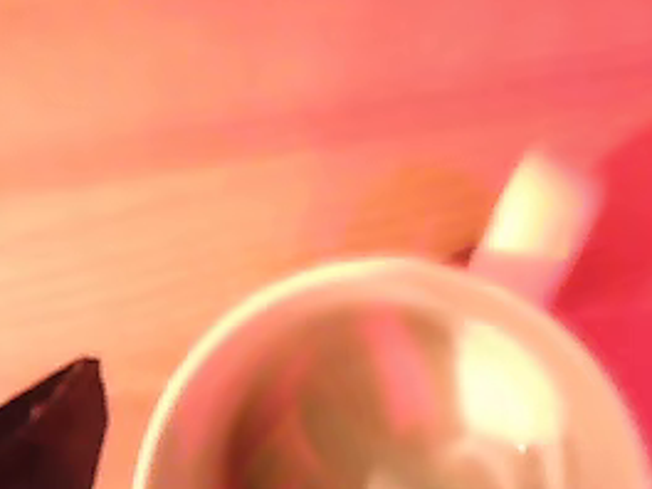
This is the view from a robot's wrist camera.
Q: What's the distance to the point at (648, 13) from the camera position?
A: Approximately 24.6 cm.
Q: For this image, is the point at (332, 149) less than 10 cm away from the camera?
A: No.
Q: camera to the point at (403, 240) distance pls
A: Approximately 24.8 cm.
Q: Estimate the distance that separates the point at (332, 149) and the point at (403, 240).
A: Approximately 2.6 cm.
